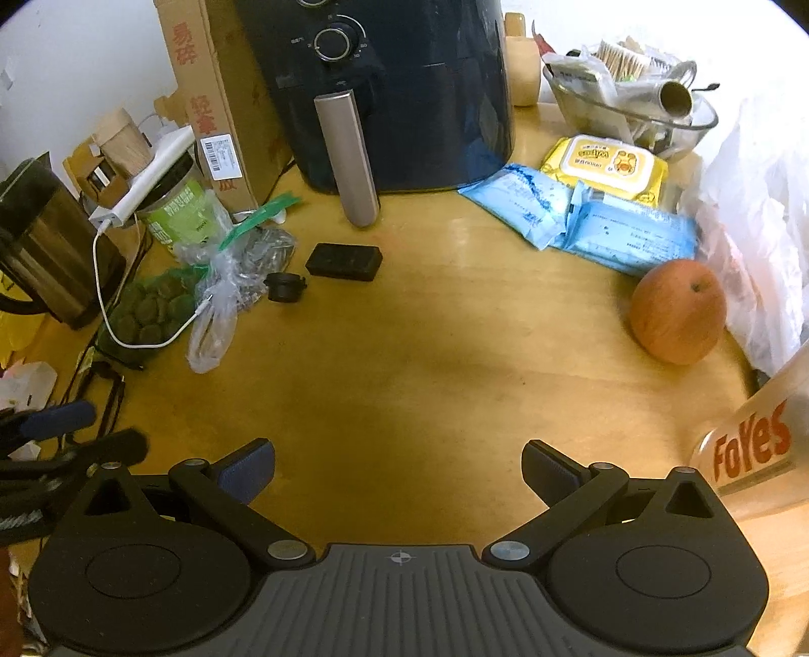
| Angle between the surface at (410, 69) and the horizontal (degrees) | 90° |
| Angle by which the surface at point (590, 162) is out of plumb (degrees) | 68° |
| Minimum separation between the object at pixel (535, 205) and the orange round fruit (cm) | 9.5 cm |
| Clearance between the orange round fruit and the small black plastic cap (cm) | 27.2 cm |
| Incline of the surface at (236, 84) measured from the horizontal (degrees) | 80° |
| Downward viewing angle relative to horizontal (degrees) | 55° |
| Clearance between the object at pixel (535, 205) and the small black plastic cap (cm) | 18.2 cm |
